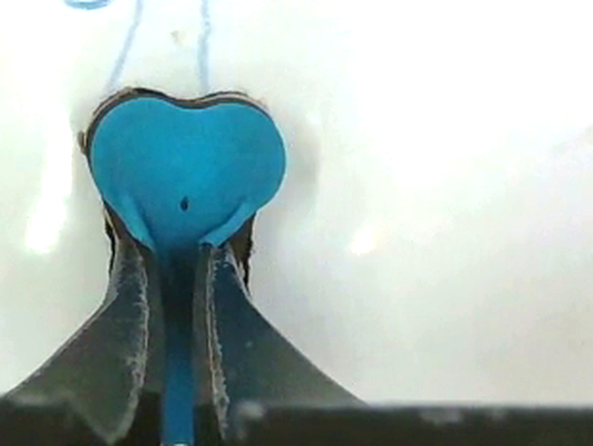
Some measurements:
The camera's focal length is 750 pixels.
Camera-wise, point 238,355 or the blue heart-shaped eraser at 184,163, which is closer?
Point 238,355
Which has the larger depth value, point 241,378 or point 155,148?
Point 155,148
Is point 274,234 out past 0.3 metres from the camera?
No
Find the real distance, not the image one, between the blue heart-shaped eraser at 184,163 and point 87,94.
0.031 metres
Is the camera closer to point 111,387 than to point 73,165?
Yes
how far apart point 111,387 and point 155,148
0.064 metres
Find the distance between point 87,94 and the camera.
0.150 metres
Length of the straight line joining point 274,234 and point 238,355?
0.073 metres
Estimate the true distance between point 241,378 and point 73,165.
0.087 metres
